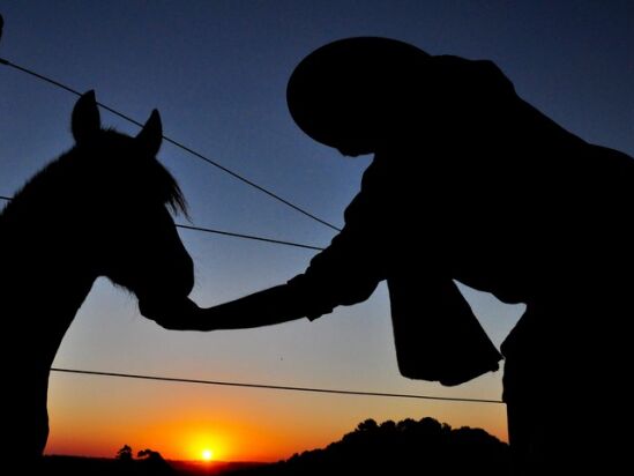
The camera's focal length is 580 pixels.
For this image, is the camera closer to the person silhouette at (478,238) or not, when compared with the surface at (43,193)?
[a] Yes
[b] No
[a] Yes
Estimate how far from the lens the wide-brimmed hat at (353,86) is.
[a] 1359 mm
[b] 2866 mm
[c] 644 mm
[a] 1359 mm
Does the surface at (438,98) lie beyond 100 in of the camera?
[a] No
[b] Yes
[a] No
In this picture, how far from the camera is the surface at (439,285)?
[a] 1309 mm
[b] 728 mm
[a] 1309 mm
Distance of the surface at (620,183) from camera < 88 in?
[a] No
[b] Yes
[b] Yes
